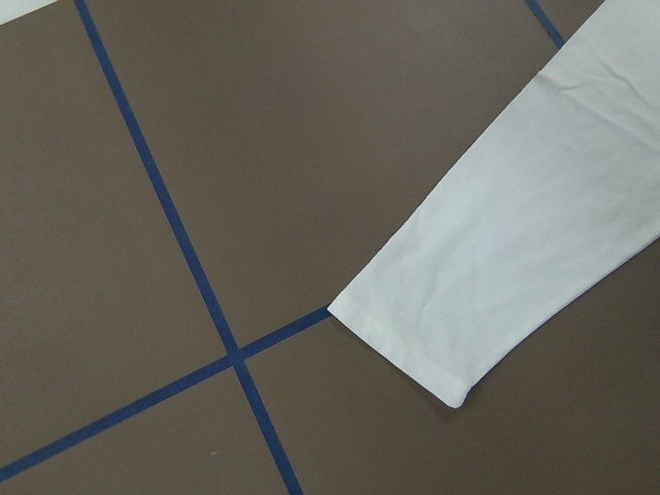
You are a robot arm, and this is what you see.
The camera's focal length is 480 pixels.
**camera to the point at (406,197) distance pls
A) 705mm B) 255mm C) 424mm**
C

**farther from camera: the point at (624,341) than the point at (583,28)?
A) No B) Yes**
A

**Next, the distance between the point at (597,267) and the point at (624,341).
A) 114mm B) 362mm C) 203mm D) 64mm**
D

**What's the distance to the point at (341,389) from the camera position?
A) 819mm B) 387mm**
B

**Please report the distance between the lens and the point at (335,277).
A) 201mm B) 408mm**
B

